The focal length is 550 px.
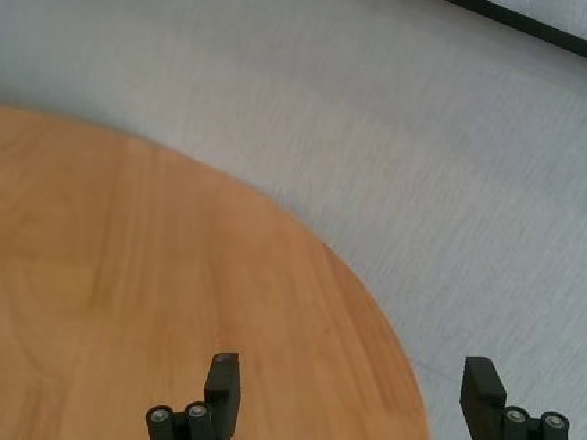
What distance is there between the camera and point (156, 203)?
0.494 m

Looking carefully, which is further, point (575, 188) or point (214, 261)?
point (575, 188)

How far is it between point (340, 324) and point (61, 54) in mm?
422

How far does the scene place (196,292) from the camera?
0.406 meters

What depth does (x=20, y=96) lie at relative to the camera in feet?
2.080

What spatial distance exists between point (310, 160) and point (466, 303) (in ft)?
0.720

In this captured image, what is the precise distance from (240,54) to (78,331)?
0.313 metres

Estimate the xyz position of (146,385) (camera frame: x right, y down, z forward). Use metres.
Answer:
(-0.085, 0.096, 0.319)

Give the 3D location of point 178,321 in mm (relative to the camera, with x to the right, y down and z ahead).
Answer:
(-78, 69, 374)

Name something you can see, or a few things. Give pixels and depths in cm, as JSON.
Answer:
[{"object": "table", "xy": [38, 306], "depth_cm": 34.6}]

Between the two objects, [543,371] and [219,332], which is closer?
[219,332]

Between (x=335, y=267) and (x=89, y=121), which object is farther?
(x=89, y=121)

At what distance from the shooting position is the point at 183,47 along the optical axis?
0.552 meters

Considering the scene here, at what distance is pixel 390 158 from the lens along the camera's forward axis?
0.529 m

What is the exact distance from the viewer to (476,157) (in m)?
0.503

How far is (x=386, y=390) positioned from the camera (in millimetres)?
377

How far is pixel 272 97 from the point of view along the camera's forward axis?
54.3cm

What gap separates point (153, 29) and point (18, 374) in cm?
37.4
